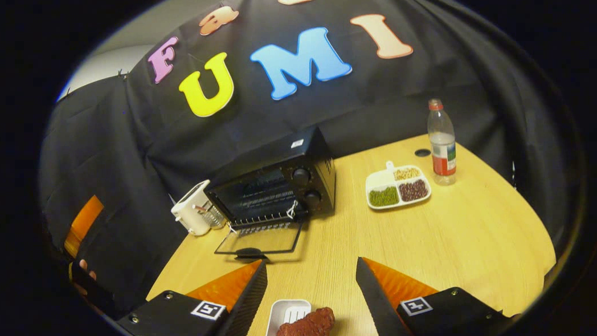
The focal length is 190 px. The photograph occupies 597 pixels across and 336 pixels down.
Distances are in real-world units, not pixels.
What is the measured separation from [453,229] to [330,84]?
0.592 meters

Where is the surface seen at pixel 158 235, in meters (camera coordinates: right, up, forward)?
(-1.079, -0.532, 0.998)

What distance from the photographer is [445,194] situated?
29.3 centimetres

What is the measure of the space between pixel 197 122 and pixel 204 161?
0.224 m

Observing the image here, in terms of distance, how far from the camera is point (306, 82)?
585mm

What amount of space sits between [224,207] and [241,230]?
8.9 centimetres

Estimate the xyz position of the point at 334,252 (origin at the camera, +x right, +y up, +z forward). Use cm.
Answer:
(6.7, -18.0, 30.6)

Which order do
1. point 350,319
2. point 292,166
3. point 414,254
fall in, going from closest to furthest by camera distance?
point 350,319 → point 414,254 → point 292,166

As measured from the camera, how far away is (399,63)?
46.9 centimetres

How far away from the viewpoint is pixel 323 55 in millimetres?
522

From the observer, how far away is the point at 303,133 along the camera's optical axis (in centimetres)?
53.5

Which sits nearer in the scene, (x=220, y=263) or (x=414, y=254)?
(x=414, y=254)

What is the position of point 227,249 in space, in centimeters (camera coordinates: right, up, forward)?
(-19.6, -23.9, 41.9)

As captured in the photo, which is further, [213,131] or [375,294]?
[213,131]

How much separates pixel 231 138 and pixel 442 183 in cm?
77.1

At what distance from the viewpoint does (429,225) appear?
25.3cm

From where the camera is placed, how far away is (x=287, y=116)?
0.661 meters

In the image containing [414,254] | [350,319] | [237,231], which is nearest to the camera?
[350,319]

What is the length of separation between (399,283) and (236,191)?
0.562 meters

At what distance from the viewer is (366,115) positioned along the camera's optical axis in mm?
592

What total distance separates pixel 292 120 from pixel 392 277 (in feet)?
2.115

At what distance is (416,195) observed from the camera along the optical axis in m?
0.324

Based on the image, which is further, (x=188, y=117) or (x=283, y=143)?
(x=188, y=117)
